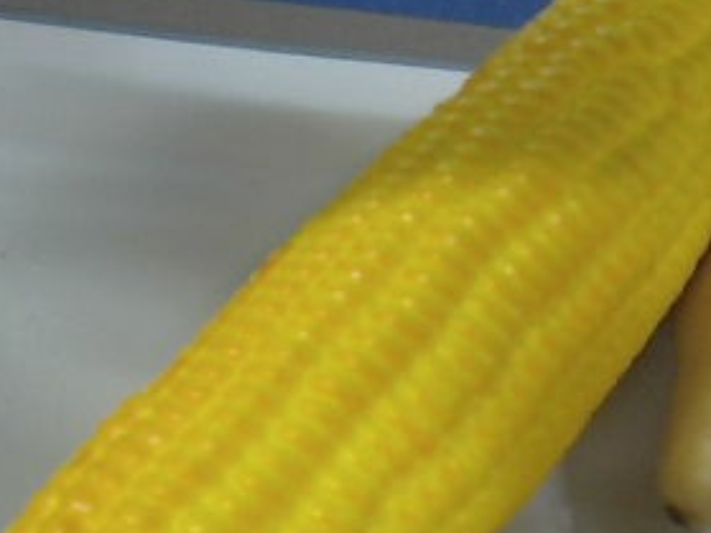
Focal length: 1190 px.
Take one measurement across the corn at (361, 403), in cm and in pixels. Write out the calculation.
Real span: about 4.6 cm
Edges: (242, 289), (494, 531)
Span in pixels = sqrt((494 - 242)^2 + (531 - 289)^2) = 349 px
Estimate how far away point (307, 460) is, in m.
0.141
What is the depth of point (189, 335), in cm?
20.1
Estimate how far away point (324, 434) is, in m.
0.142
